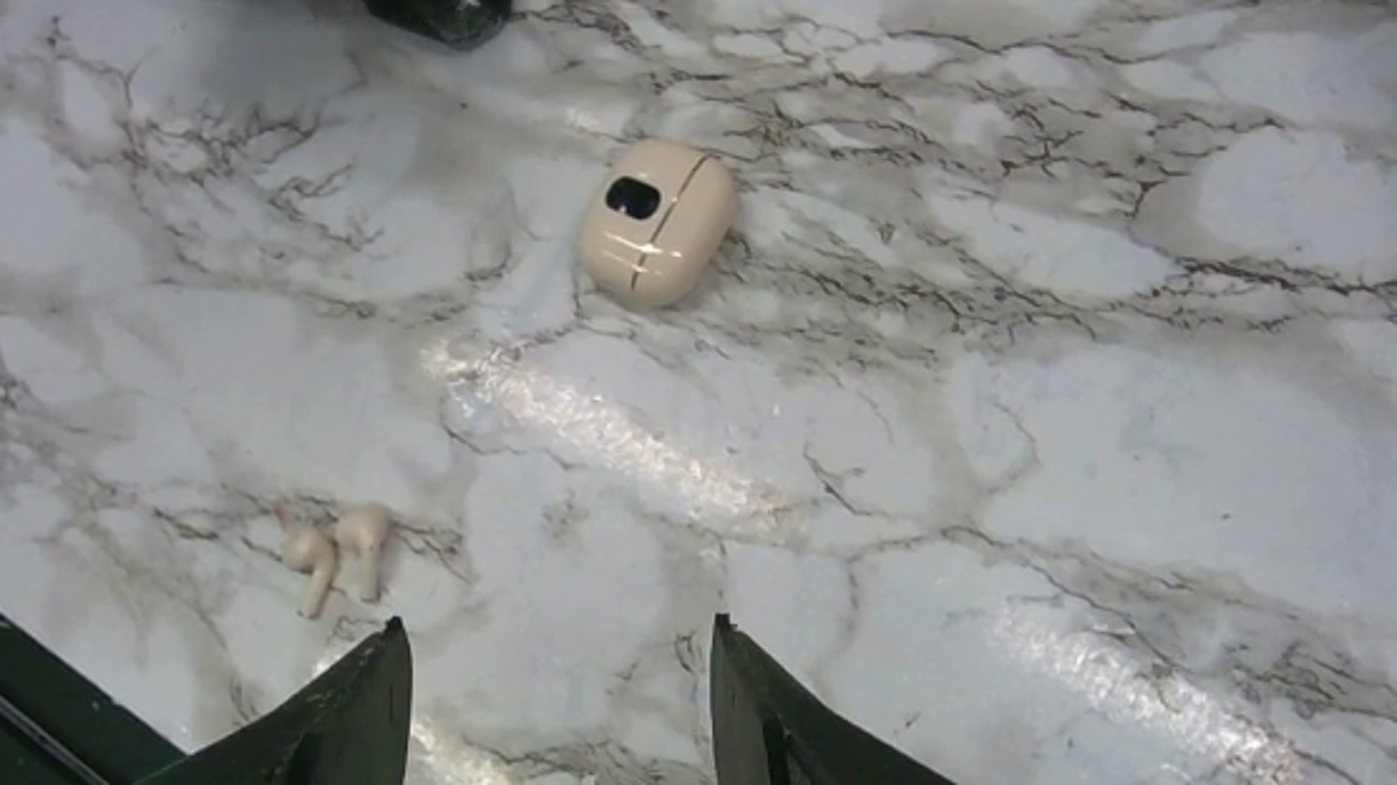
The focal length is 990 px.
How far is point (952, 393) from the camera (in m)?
0.309
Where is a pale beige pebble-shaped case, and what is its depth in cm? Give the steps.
Pixel: (645, 257)
Edges: (615, 295), (695, 152)
Size in pixels = √((695 - 615)² + (295 - 152)²) = 164 px
Actual size ≈ 5.2 cm
Distance = focal length × actual size / size in pixels = 990 × 5.2 / 164 = 31.4 cm
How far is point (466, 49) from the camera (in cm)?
37.2
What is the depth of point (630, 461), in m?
0.331
